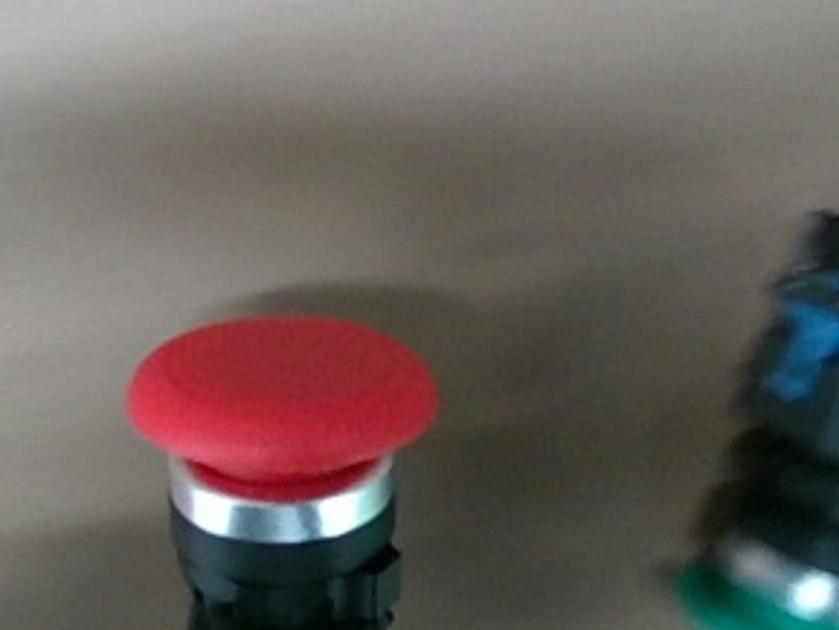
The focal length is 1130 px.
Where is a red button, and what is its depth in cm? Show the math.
Pixel: (251, 399)
Edge pixels: (129, 400), (436, 400)
Apparent size = 436 - 129 = 307 px
Real size ≈ 3.9 cm
Distance = focal length · real size / apparent size = 1130 · 3.9 / 307 = 14.4 cm
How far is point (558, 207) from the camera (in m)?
0.196
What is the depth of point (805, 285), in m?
0.196
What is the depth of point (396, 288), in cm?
19.5
